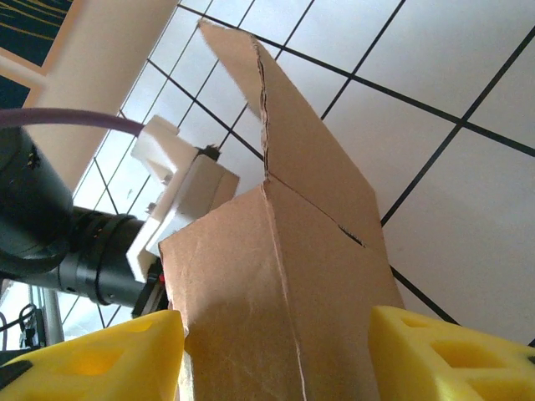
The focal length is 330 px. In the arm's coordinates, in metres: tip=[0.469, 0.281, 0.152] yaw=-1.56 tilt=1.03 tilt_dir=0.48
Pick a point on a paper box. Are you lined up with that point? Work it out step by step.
Paper box: pixel (277, 277)
Spot straight below the gripper: (274, 325)
Offset right in the picture ~ 0.011 m
Offset up in the picture ~ 0.010 m
Picture right, in the arm's axes = (cos(yaw), sin(yaw)) = (cos(-1.56), sin(-1.56)) = (0.011, -1.000)
Picture up, in the arm's axes = (-sin(yaw), cos(yaw)) = (1.000, 0.011)
Move = offset right * picture right + offset up * picture up = 0.011 * (0.011, -1.000) + 0.010 * (1.000, 0.011) = (0.010, -0.011) m
Target = tip + move = (0.469, 0.281) + (0.010, -0.011) = (0.479, 0.270) m
Length of the move = sqrt(0.010**2 + (-0.011)**2) = 0.015 m
Lined up (within 0.02 m)? 0.015 < 0.02, so yes
